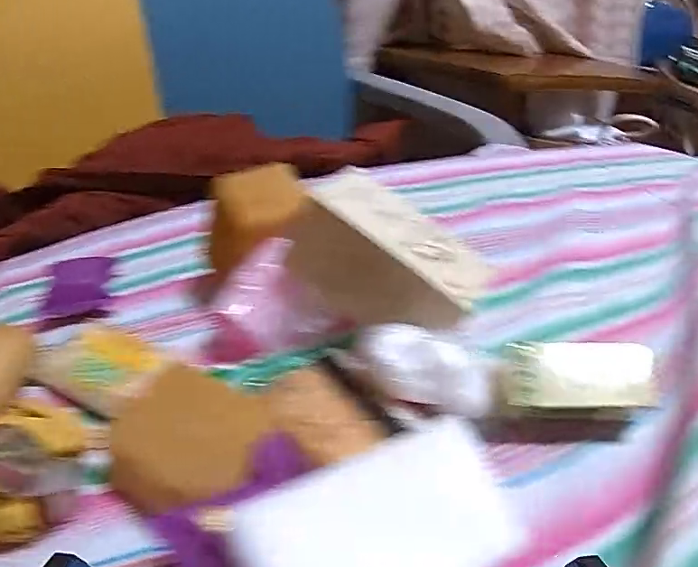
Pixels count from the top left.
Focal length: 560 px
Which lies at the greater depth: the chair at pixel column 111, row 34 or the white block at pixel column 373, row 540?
chair
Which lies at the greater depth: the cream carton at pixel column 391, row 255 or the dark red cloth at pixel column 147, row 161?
dark red cloth
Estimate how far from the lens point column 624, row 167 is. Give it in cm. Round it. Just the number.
57
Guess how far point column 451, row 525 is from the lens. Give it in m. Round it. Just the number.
0.17
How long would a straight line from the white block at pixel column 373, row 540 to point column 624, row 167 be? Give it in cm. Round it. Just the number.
55
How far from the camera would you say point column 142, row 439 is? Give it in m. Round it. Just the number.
0.20
